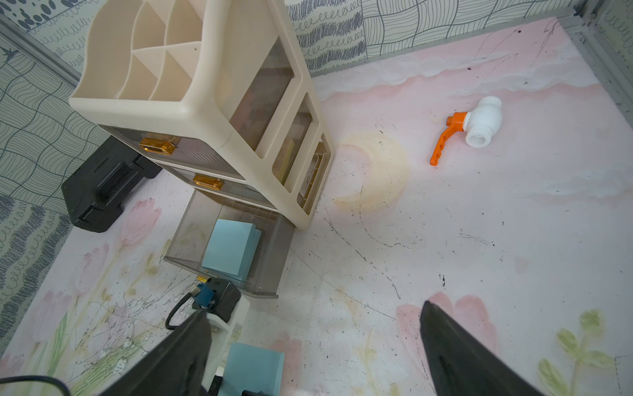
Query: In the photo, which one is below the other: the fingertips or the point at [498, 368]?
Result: The point at [498, 368] appears below the fingertips in the photo.
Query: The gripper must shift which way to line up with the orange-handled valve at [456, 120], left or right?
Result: Should be right.
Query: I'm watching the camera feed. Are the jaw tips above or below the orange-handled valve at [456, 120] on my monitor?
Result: In the picture, the jaw tips are below the orange-handled valve at [456, 120].
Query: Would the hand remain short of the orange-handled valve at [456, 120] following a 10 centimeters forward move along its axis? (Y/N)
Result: Y
